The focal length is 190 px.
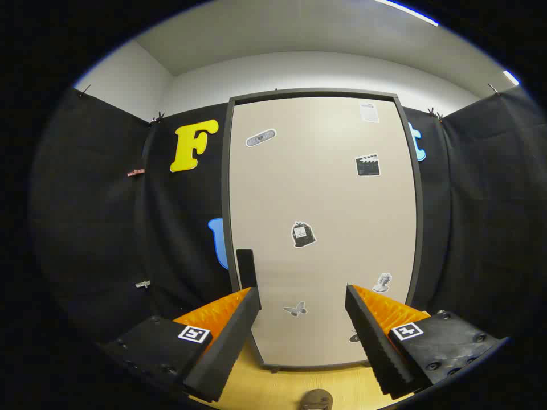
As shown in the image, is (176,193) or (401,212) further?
(176,193)

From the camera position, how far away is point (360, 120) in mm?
295

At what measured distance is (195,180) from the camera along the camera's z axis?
0.850 meters

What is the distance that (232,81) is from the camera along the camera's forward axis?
90.5 cm

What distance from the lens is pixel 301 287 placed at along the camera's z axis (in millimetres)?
307

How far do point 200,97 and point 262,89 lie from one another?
395mm

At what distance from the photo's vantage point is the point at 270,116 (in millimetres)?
335

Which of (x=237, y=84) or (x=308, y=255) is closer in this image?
(x=308, y=255)

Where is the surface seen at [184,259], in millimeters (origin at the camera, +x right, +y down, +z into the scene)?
(-447, 297, 808)

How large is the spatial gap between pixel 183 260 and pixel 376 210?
2.855ft

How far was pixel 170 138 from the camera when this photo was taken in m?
0.893

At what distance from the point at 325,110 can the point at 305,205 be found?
21.9 cm

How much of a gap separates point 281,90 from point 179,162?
0.737 m

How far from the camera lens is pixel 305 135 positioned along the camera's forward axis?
1.039 ft

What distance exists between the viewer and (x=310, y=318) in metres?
0.301

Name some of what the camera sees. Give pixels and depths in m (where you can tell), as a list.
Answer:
- shoe cabinet (321, 228): 0.303 m
- wooden floor (273, 387)
- dark handle (245, 268): 0.327 m

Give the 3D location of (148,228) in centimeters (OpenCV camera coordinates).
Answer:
(-68.2, 13.2, 83.7)
